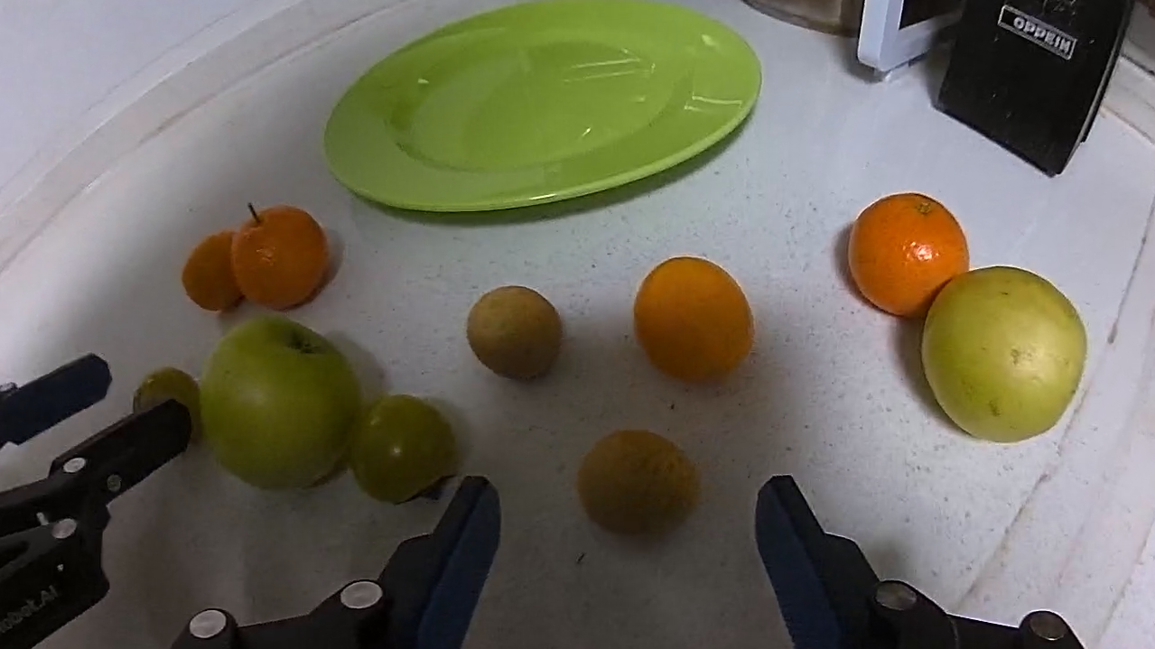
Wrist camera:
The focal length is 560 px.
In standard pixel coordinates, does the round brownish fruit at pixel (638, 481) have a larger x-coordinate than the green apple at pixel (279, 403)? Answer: yes
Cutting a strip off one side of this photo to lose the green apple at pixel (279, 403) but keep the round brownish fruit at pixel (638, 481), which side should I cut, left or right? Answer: left
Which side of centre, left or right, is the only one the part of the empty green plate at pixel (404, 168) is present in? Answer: left
